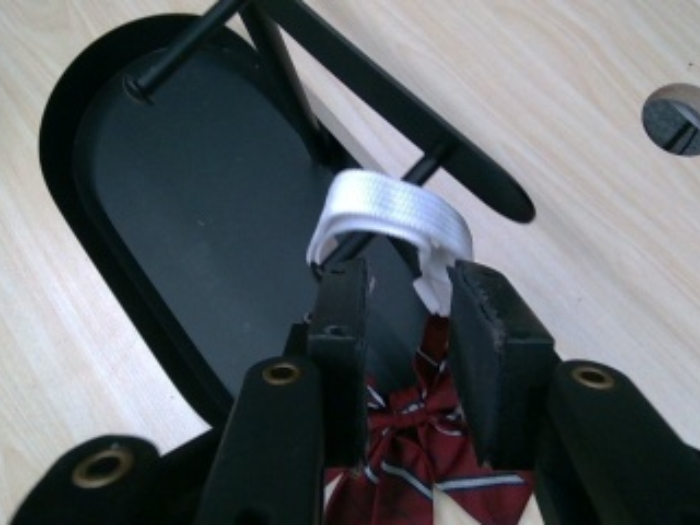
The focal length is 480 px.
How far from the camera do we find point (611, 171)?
0.28 meters

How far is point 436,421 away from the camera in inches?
8.96

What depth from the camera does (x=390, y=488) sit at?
240mm

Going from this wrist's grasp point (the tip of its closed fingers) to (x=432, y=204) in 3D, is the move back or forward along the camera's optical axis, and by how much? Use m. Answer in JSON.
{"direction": "back", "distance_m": 0.022}

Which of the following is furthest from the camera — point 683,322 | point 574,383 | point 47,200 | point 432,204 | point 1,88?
point 1,88

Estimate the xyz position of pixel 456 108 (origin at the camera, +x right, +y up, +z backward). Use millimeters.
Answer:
(68, 99, -303)

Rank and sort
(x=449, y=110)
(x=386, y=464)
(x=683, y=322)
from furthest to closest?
(x=449, y=110) → (x=683, y=322) → (x=386, y=464)

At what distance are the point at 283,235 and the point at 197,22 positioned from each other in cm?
18.2

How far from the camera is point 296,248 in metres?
0.29

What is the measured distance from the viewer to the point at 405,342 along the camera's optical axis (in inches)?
10.77

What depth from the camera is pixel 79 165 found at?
1.069 ft

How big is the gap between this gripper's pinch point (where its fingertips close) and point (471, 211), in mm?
190

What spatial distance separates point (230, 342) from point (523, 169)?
0.678 feet

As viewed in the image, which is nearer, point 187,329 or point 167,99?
point 187,329

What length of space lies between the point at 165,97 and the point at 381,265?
19.0 cm

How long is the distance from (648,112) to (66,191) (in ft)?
1.25

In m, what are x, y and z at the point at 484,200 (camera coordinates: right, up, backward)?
(0.027, 0.012, -0.094)

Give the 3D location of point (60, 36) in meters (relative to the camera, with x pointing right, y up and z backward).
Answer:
(-0.214, 0.167, -0.354)

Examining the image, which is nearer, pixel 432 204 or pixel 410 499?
pixel 432 204

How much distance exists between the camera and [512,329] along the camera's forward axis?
0.234 feet

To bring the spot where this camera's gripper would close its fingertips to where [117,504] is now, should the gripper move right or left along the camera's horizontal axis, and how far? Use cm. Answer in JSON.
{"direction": "left", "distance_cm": 3.7}

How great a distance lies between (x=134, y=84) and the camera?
0.392 ft

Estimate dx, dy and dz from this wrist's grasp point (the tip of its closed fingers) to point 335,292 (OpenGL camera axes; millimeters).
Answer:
(-14, 1, 25)

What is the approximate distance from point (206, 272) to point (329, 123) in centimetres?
12.4

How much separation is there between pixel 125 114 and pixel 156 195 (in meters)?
0.07

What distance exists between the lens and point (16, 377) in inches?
11.79

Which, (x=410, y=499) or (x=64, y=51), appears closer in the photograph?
(x=410, y=499)
